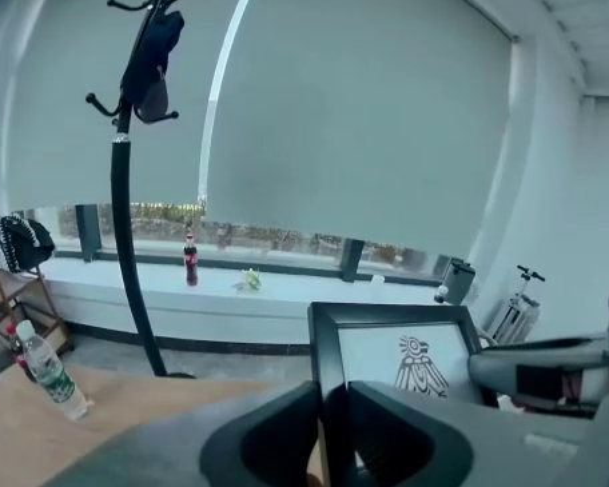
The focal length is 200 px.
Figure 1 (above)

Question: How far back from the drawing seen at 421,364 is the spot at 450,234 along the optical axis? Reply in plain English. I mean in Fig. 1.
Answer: Measured from the camera, the spot at 450,234 sits behind the drawing seen at 421,364 by 101.0 cm.

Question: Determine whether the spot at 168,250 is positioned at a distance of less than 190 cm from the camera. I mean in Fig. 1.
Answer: Yes

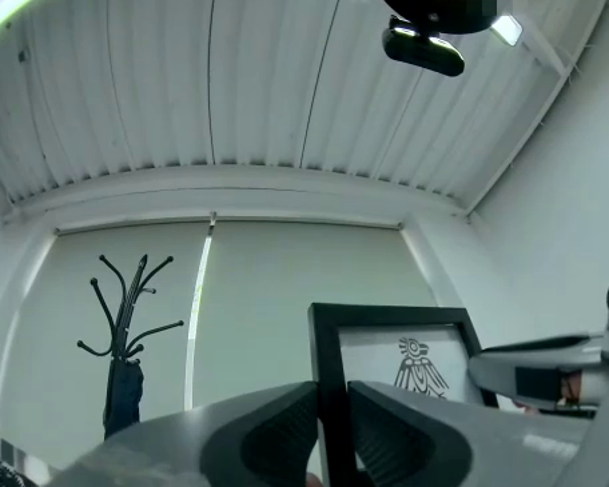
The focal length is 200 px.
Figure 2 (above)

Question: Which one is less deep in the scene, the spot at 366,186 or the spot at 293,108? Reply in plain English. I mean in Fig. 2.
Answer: Between the spot at 366,186 and the spot at 293,108, the one that comes first in depth is the spot at 293,108.

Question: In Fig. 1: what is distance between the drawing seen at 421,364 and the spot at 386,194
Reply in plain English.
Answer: The distance of the drawing seen at 421,364 from the spot at 386,194 is about 102.5 cm.

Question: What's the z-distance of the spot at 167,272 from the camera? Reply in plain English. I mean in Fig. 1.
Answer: The depth of the spot at 167,272 is 98.1 cm.

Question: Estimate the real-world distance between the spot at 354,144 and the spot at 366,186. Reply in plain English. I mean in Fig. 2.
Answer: The real-world distance between the spot at 354,144 and the spot at 366,186 is approximately 37.2 cm.

